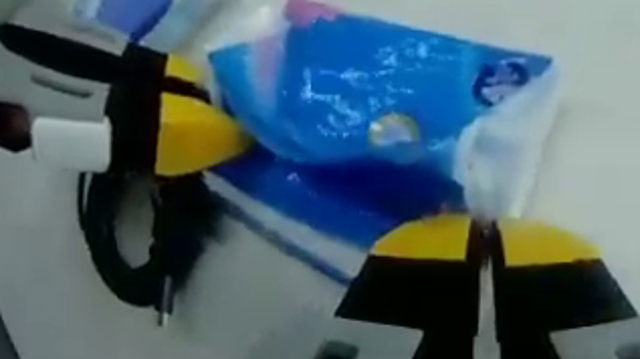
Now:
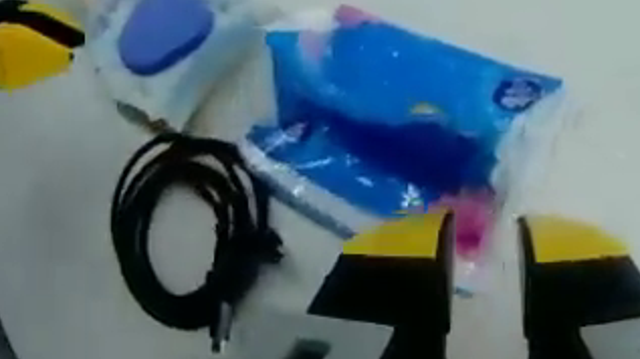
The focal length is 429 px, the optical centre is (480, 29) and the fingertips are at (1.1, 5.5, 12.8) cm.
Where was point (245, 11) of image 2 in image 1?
out of view
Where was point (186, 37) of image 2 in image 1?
[146, 16]
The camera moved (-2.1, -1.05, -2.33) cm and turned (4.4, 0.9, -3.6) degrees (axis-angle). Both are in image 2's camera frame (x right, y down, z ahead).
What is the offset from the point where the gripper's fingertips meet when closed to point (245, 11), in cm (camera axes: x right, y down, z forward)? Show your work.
In image 1: out of view, so can't triangulate
Estimated depth ≈ 25.3 cm
Right of the camera ≈ -15.6 cm
Down from the camera ≈ -1.2 cm
From the fingertips = (right, down, depth) - fingertips = (-15.6, -1.2, 25.3) - (1.1, 5.5, 12.8) = (-16.7, -6.7, 12.5) cm
Between the fingers? no
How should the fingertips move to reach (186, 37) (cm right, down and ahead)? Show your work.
In image 1: (146, 16)
Lens distortion: too large to triangulate
Estimated depth ≈ 24.3 cm
Right of the camera ≈ -20.1 cm
Down from the camera ≈ 0.6 cm
From the fingertips = (right, down, depth) - fingertips = (-20.1, 0.6, 24.3) - (1.1, 5.5, 12.8) = (-21.2, -4.9, 11.5) cm
Between the fingers? no
